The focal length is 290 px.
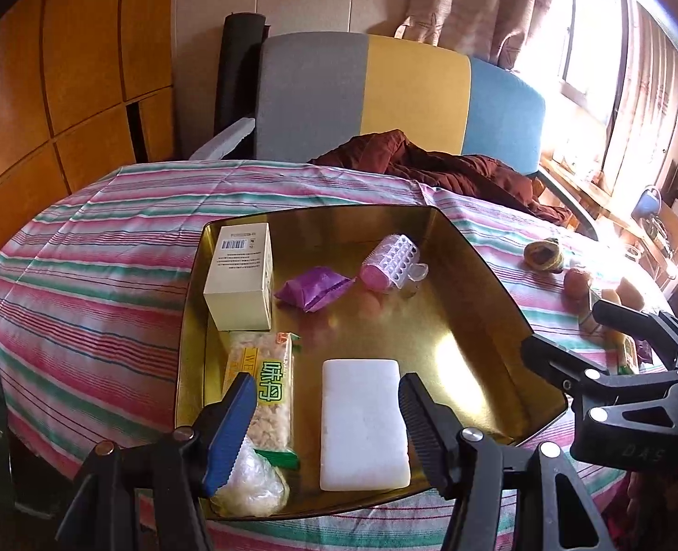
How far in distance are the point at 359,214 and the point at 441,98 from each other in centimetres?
82.3

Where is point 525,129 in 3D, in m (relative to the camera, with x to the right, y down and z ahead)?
(0.732, -0.591, 0.844)

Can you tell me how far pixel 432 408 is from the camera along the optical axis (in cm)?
8.6

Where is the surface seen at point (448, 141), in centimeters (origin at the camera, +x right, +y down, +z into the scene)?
(39.5, -48.9, 90.2)

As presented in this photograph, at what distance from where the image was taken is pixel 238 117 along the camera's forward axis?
93.5cm

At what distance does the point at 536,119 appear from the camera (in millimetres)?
820

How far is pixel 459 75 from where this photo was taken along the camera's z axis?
0.78 meters

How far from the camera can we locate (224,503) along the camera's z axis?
115 millimetres

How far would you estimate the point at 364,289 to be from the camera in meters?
0.29

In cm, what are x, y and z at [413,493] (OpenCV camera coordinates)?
(4.1, 11.2, 11.4)

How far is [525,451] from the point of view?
64 mm

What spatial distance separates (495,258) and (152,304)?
1.429 ft

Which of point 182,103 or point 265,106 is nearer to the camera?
point 265,106

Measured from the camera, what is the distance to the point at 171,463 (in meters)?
0.05

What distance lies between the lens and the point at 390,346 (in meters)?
0.25

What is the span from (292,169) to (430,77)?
0.71 metres

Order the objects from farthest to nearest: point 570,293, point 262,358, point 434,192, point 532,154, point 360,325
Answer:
point 532,154 > point 434,192 > point 570,293 > point 360,325 > point 262,358

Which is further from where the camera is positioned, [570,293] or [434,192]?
[434,192]

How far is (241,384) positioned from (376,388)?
0.11 metres

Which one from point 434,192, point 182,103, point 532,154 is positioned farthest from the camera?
point 182,103

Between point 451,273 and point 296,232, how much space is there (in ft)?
0.60

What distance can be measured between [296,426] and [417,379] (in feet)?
0.41

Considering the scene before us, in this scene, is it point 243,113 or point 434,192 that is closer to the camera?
point 434,192
